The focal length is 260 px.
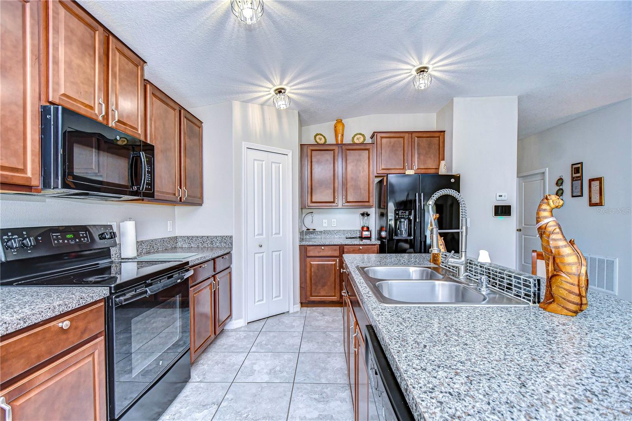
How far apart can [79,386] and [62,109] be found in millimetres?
1253

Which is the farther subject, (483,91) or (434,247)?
(483,91)

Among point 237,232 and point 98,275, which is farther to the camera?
point 237,232

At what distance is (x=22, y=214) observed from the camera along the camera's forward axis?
1431mm

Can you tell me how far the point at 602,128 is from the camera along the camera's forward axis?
3.36 m

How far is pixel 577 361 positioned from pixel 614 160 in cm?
422

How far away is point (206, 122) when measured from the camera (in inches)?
111

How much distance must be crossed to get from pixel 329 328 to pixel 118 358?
6.37ft

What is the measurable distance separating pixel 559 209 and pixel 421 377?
194 inches

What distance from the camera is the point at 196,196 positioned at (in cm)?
268

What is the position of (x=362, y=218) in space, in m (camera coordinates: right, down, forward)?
(0.70, 0.12, 3.89)

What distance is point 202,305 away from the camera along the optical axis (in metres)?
2.13

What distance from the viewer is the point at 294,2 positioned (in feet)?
5.10

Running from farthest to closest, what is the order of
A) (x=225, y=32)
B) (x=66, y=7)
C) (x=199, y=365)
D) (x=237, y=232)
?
(x=237, y=232)
(x=199, y=365)
(x=225, y=32)
(x=66, y=7)

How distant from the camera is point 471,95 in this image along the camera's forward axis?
10.0ft

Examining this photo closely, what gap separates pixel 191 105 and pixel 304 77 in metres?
1.29

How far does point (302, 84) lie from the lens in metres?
2.58

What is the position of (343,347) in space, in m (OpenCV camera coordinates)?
(0.25, 1.22, 2.29)

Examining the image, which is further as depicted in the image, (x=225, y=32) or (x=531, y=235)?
(x=531, y=235)

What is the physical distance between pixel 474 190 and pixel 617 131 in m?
1.98

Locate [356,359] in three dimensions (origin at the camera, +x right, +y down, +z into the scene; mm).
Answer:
(208, 772, 1323)

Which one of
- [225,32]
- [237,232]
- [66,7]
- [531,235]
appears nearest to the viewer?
[66,7]

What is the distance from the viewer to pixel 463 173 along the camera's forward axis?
3121 mm
